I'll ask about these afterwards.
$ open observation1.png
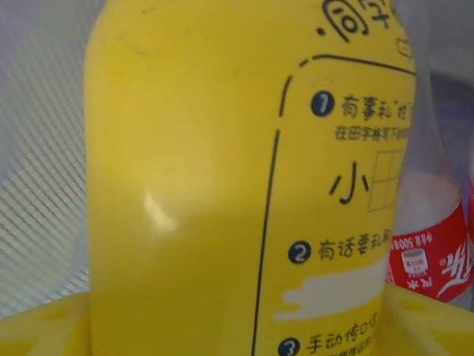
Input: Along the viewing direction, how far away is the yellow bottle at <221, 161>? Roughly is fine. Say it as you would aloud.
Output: Six centimetres
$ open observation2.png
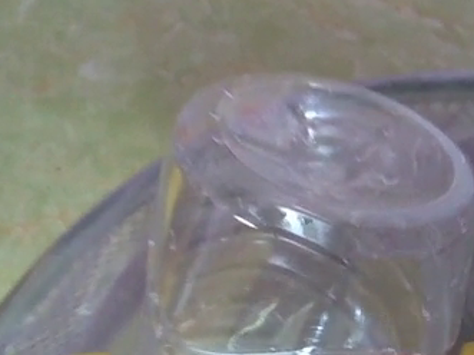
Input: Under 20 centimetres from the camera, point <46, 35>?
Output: No
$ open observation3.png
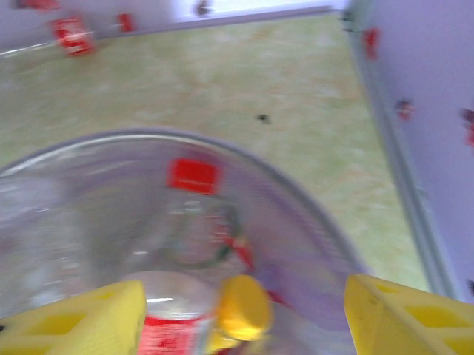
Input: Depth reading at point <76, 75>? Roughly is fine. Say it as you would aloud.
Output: Fifty-three centimetres
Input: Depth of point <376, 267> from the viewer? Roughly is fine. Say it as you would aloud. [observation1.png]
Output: Eight centimetres
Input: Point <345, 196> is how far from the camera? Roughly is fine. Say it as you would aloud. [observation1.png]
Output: Seven centimetres
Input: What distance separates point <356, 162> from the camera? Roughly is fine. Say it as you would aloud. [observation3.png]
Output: Forty-seven centimetres
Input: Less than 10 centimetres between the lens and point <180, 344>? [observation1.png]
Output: Yes
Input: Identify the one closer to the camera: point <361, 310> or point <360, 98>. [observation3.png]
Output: Point <361, 310>
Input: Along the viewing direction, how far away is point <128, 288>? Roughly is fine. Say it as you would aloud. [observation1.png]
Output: Seven centimetres
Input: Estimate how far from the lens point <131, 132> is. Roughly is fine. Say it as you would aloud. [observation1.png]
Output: Six centimetres
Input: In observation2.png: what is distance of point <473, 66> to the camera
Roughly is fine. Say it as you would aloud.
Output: Forty-two centimetres
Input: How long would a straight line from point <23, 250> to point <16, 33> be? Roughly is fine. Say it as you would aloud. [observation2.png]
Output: Twenty centimetres
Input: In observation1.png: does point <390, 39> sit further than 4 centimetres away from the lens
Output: Yes
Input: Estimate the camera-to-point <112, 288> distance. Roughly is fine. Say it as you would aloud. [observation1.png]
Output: Seven centimetres
